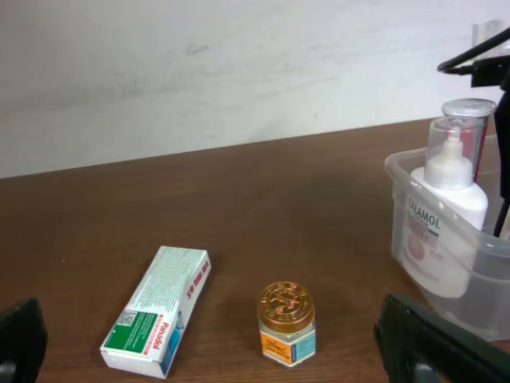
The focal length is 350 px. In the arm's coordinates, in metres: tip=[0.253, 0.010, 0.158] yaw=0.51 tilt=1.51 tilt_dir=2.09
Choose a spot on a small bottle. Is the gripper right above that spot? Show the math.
Small bottle: at (439, 255)
Spot straight below the gripper: below the picture
Error right in the picture ≈ 0.153 m
Error up in the picture ≈ 0.134 m
Picture right, in the arm's axes = (cos(yaw), sin(yaw)) = (cos(0.51), sin(0.51)) = (0.873, 0.488)
Picture up, in the arm's axes = (-sin(yaw), cos(yaw)) = (-0.488, 0.873)
Move = error right · picture right + error up · picture up = 0.153 · (0.873, 0.488) + 0.134 · (-0.488, 0.873) = (0.068, 0.192) m
Goal = tip + move = (0.253, 0.010) + (0.068, 0.192) = (0.321, 0.202) m
Distance to move = √(0.068² + 0.192²) = 0.204 m
Lined up (within 0.02 m)? 0.204 ≥ 0.02, so no
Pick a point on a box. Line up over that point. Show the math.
Box: at (139, 347)
Spot straight below the gripper: below the picture
Error right in the picture ≈ -0.078 m
Error up in the picture ≈ 0.100 m
Picture right, in the arm's axes = (cos(yaw), sin(yaw)) = (cos(0.51), sin(0.51)) = (0.873, 0.488)
Picture up, in the arm's axes = (-sin(yaw), cos(yaw)) = (-0.488, 0.873)
Move = error right · picture right + error up · picture up = -0.078 · (0.873, 0.488) + 0.100 · (-0.488, 0.873) = (-0.117, 0.049) m
Goal = tip + move = (0.253, 0.010) + (-0.117, 0.049) = (0.136, 0.059) m
Distance to move = √((-0.117)² + 0.049²) = 0.127 m
Lined up before the move (within 0.02 m)? 0.127 ≥ 0.02, so no
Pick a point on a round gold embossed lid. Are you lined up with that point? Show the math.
Round gold embossed lid: at (285, 303)
Spot straight below the gripper: below the picture
Error right in the picture ≈ 0.033 m
Error up in the picture ≈ 0.105 m
Picture right, in the arm's axes = (cos(yaw), sin(yaw)) = (cos(0.51), sin(0.51)) = (0.873, 0.488)
Picture up, in the arm's axes = (-sin(yaw), cos(yaw)) = (-0.488, 0.873)
Move = error right · picture right + error up · picture up = 0.033 · (0.873, 0.488) + 0.105 · (-0.488, 0.873) = (-0.022, 0.108) m
Goal = tip + move = (0.253, 0.010) + (-0.022, 0.108) = (0.231, 0.118) m
Distance to move = √((-0.022)² + 0.108²) = 0.110 m
Lined up (within 0.02 m)? 0.110 ≥ 0.02, so no
